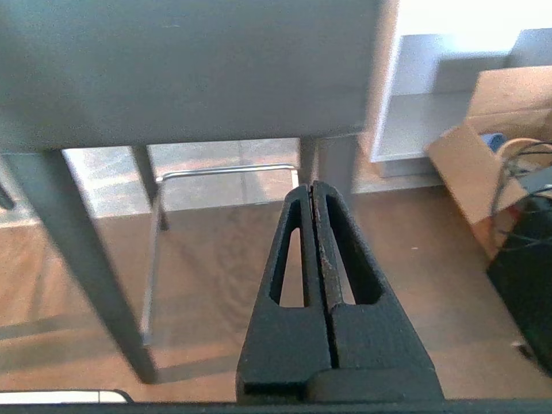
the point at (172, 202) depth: 1055 mm
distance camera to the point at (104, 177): 1134 mm
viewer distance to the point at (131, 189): 1092 mm
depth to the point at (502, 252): 795 mm
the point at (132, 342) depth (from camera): 598 mm
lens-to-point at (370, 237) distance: 939 mm
